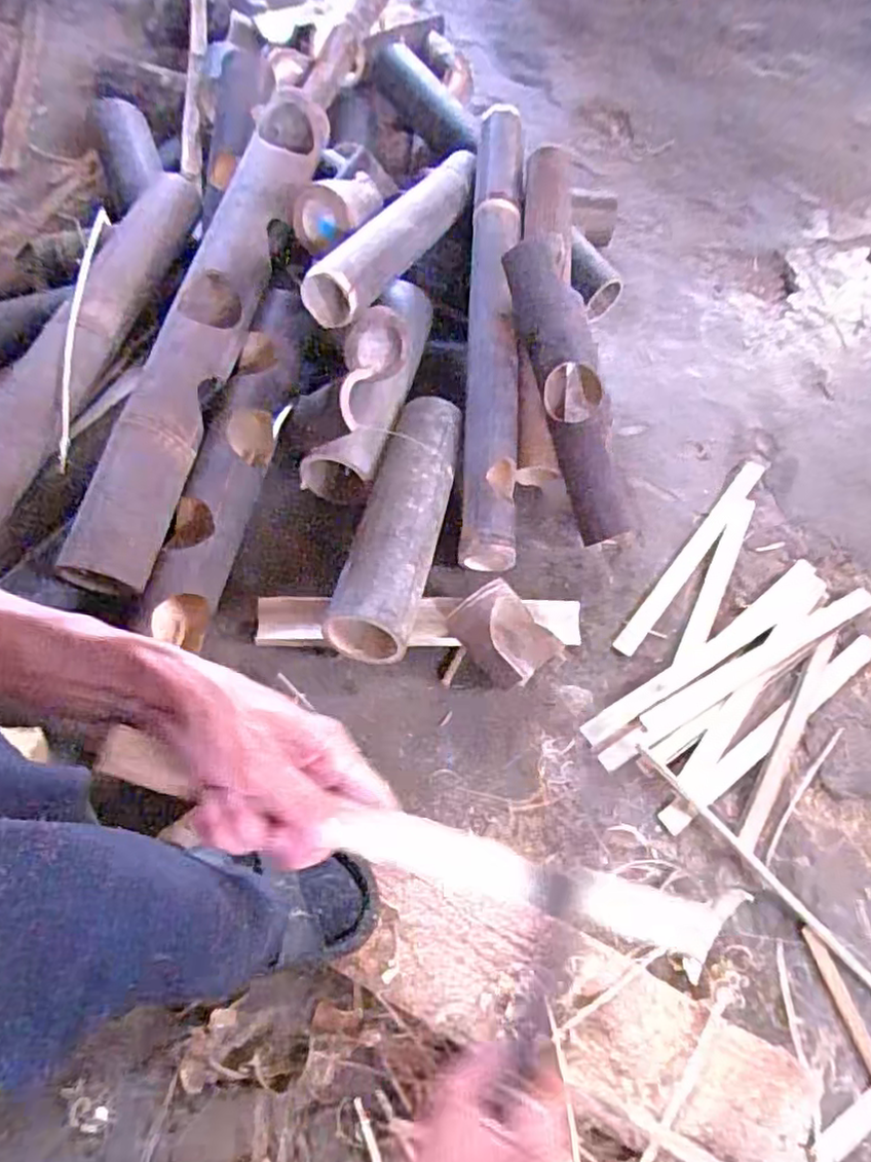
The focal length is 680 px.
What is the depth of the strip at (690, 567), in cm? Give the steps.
Edge pixels: (760, 461), (619, 654)
Actual size ≈ 28.8 cm
Apparent size = √((760 − 619)² + (654 − 461)²) = 239 px
Distance from the camera = focal length × actual size / apparent size = 680 × 28.8 / 239 = 81.9 cm
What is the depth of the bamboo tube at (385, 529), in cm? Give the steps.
Edge pixels: (440, 399), (355, 662)
Actual size ≈ 29.5 cm
Apparent size = √((440 − 355)² + (662 − 399)²) = 276 px
Distance from the camera = focal length × actual size / apparent size = 680 × 29.5 / 276 = 72.7 cm
